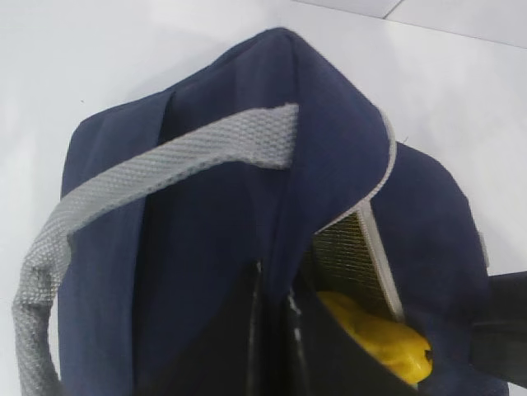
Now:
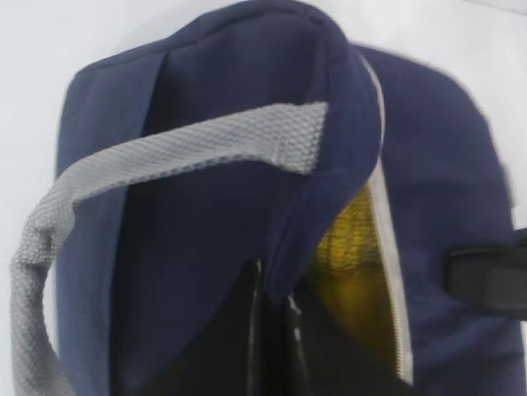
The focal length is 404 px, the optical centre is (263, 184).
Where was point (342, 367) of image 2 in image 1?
on the gripper
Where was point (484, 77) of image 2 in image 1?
out of view
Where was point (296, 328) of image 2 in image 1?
on the gripper
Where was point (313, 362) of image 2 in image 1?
on the gripper
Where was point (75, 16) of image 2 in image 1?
[165, 70]
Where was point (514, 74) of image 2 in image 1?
out of view
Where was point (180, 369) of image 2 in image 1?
on the gripper
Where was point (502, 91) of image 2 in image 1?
out of view
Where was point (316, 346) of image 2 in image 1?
on the gripper
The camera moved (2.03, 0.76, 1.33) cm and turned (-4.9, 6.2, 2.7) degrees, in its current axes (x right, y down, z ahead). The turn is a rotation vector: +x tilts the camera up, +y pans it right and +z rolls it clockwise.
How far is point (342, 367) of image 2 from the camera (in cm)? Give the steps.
In image 1: it moves with the camera, so can't triangulate
Estimated depth ≈ 6.8 cm
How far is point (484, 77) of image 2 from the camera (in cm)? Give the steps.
In image 1: out of view, so can't triangulate
Estimated depth ≈ 58.2 cm
